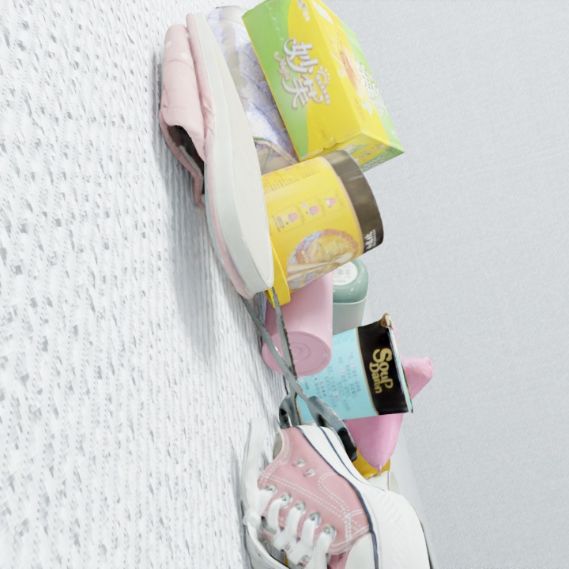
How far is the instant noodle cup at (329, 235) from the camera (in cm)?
64.2
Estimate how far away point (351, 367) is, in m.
0.710
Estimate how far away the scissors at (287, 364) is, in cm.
62.0
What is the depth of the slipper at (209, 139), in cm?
54.9
